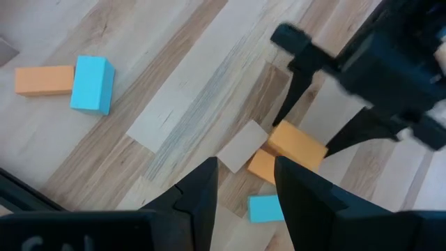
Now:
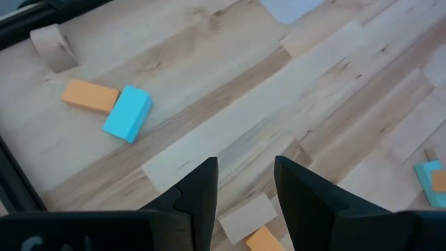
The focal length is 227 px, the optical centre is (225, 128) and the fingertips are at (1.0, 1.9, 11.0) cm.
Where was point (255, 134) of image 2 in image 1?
[226, 68]
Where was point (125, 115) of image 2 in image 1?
[89, 87]
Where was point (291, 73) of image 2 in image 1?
out of view
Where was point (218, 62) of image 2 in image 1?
[166, 6]
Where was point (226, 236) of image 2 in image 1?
[227, 167]
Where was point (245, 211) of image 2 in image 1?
[238, 141]
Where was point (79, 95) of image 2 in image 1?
[33, 82]
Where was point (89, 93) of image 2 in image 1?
[43, 77]
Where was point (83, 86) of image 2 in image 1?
[32, 72]
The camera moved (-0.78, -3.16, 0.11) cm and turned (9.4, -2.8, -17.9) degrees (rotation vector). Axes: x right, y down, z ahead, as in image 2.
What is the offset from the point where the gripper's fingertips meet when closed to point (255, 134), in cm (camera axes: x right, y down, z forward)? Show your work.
Same point in image 1: (226, 68)
Lens distortion: small
With the camera's turn undone = (226, 68) rotated by (-9.4, 2.8, 17.9) degrees = (249, 111)
Shift in y = 111 − 134 = -23 px
Pixels from centre = 111 − 128 = -17 px
Depth = (focal length × move down − pixels from centre × move ahead) ÷ shift = (227 × (-3.16) − (-17) × 0.11) ÷ (-23) = (-717.32 − (-1.87)) ÷ (-23) = -715.45 ÷ (-23) = 31.1 cm
Right of the camera = (x − centre x) × depth ÷ focal length = (255 − 225) × 31.1 ÷ 227 = 4.1 cm
Down from the camera = (y − centre y) × depth ÷ focal length = (134 − 128) × 31.1 ÷ 227 = 0.8 cm
From the fingertips = (right, down, depth) − fingertips = (4.1, 0.8, 31.1) − (1.0, 1.9, 11.0) = (3.1, -1.1, 20.1) cm
If I closed now, would that point be between the fingertips? no
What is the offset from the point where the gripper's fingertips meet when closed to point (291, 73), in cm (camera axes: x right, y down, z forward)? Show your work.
Same point in image 1: out of view, so can't triangulate
Depth ≈ 34.1 cm
Right of the camera = (x − centre x) × depth ÷ focal length = (291 − 225) × 34.1 ÷ 227 = 9.9 cm
Down from the camera = (y − centre y) × depth ÷ focal length = (73 − 128) × 34.1 ÷ 227 = -8.3 cm
From the fingertips = (right, down, depth) − fingertips = (9.9, -8.3, 34.1) − (1.0, 1.9, 11.0) = (8.9, -10.2, 23.1) cm
If I closed now, would that point be between the fingertips? no
